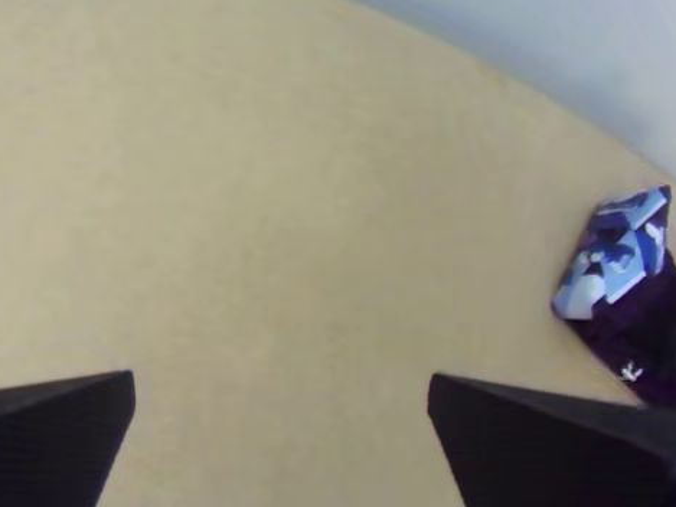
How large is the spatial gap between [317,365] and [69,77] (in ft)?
0.886

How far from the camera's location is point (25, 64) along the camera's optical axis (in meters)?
0.289

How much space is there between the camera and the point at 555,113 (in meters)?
0.545

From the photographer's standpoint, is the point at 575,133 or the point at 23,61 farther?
the point at 575,133

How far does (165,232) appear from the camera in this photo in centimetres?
30.7

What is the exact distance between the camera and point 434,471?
348 mm

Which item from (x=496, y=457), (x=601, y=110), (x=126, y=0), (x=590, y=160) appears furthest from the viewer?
(x=601, y=110)

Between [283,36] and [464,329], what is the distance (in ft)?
0.939

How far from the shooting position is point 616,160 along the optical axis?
23.17 inches

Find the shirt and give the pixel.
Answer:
(621,324)

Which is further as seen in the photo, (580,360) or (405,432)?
(580,360)

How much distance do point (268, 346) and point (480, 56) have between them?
0.430 meters

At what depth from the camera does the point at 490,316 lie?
1.343 ft

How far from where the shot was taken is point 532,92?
53.5 cm

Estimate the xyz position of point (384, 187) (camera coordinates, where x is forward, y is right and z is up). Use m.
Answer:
(0.394, 0.037, 0.052)

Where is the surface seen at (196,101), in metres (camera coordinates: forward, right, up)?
(0.342, -0.101, 0.112)

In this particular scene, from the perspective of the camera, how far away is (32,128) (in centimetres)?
28.1

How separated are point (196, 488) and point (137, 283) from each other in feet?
0.442
